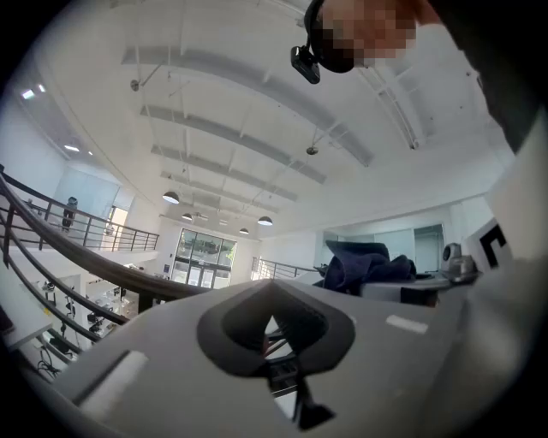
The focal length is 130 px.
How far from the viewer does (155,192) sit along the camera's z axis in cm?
338.8

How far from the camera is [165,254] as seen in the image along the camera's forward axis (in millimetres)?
4384

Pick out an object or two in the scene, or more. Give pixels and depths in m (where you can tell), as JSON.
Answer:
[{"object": "cloth", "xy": [367, 262]}, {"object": "ceiling", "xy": [256, 103], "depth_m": 1.497}]

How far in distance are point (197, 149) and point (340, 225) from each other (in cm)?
345.8

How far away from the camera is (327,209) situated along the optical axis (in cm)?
265.8

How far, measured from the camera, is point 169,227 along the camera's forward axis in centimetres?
465.7

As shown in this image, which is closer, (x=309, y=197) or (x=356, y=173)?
(x=356, y=173)

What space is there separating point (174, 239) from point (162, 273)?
150.6 centimetres

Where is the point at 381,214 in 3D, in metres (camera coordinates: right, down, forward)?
(1.704, -0.062, 1.646)

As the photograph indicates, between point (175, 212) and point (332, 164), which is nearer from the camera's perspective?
point (332, 164)

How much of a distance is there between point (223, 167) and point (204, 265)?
4.322 metres

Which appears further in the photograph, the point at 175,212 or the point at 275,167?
the point at 175,212

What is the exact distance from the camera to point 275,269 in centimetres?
395.3

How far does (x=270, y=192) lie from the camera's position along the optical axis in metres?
3.765

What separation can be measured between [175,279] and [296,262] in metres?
5.098

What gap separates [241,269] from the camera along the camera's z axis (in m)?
5.348

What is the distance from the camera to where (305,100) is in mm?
1314

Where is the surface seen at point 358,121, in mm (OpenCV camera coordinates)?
(1262, -1403, 1403)
